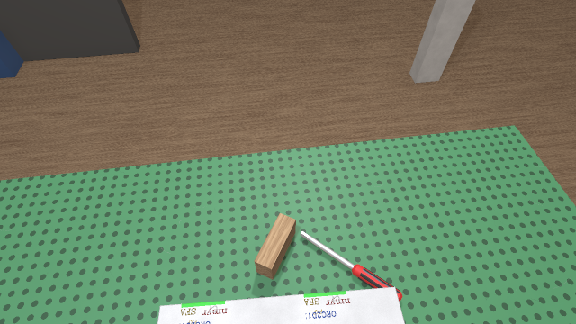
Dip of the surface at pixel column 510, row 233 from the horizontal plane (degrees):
0°
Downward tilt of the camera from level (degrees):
53°
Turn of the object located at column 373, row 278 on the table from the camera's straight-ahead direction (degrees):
54°
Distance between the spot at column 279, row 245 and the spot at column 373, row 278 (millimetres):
109 mm
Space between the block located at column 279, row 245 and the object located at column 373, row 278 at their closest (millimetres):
7 mm
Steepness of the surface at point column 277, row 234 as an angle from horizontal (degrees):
0°
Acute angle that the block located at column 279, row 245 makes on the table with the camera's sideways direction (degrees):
65°
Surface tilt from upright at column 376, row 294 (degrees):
90°
